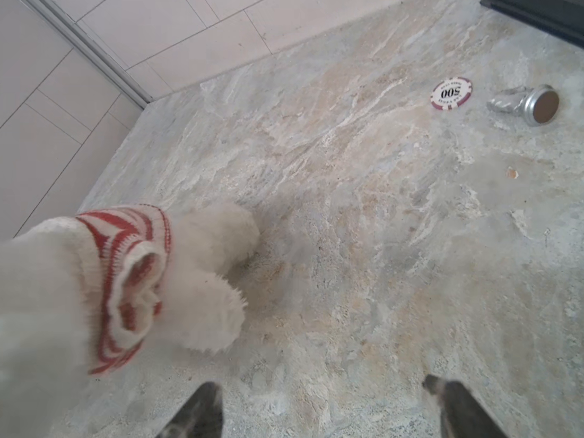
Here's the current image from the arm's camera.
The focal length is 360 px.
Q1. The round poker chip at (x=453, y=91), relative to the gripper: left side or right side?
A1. right

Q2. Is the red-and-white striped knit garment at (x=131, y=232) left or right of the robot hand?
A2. left

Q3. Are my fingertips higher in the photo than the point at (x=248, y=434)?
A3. yes

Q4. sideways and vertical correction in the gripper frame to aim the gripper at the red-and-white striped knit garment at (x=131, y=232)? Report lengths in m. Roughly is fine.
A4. 0.13 m left and 0.04 m down

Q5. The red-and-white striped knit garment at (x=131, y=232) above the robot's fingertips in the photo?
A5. yes

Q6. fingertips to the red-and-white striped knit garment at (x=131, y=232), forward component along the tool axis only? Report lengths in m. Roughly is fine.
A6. about 0.15 m

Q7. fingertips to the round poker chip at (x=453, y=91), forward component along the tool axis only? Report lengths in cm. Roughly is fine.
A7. about 30 cm

